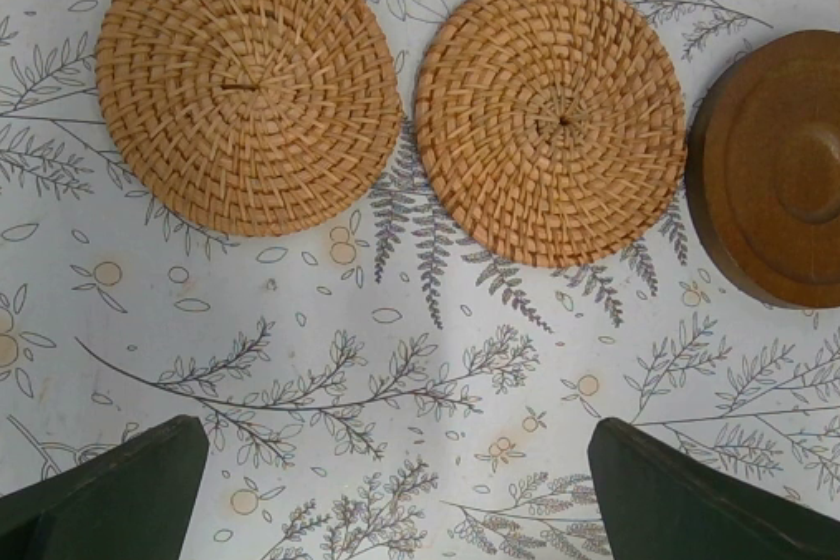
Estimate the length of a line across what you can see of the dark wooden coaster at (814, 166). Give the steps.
Real span: about 10.8 cm
Opposite edges: (808, 30), (808, 307)
Span in pixels = 307 - 30 = 277 px
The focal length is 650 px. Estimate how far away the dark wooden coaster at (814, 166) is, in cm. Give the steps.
Distance from the camera = focal length * real span / span in pixels = 650 * 10.8 / 277 = 25.3 cm
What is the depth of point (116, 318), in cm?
21.2
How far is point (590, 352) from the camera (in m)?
0.248
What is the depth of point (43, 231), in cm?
20.6
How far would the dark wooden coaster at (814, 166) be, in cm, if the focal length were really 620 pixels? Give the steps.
Distance from the camera = focal length * real span / span in pixels = 620 * 10.8 / 277 = 24.2 cm
